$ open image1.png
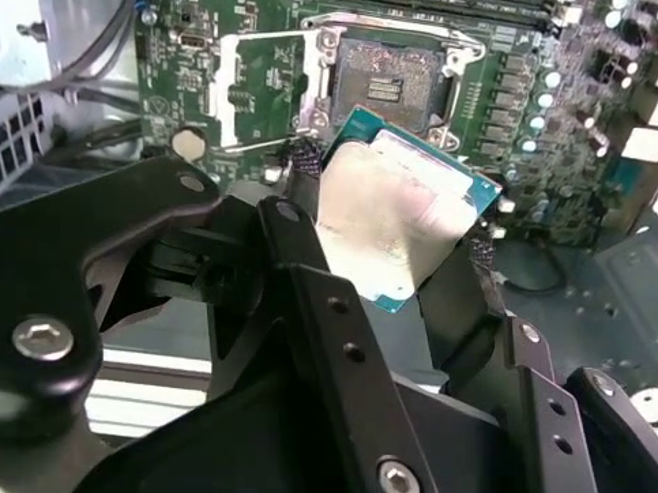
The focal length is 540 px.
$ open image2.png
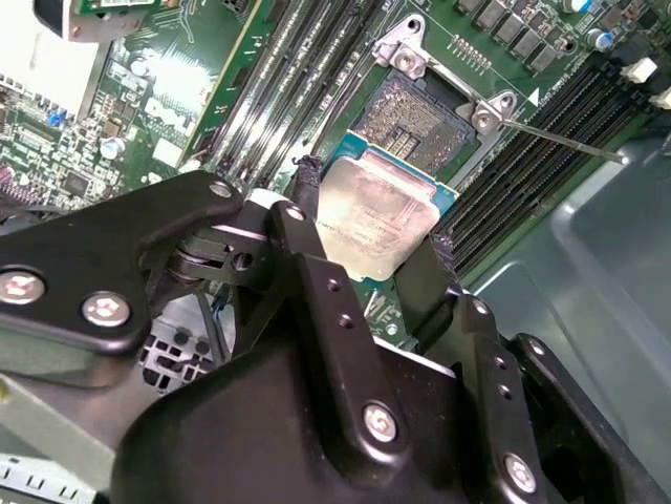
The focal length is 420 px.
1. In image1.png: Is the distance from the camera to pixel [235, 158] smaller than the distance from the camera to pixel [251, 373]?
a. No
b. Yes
a
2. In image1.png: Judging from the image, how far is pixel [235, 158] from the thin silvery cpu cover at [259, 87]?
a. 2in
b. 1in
a
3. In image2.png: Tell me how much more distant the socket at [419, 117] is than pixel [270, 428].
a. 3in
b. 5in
b
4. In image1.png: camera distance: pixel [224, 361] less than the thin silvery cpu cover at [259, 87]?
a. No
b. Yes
b
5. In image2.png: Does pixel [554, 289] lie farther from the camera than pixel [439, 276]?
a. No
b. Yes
b
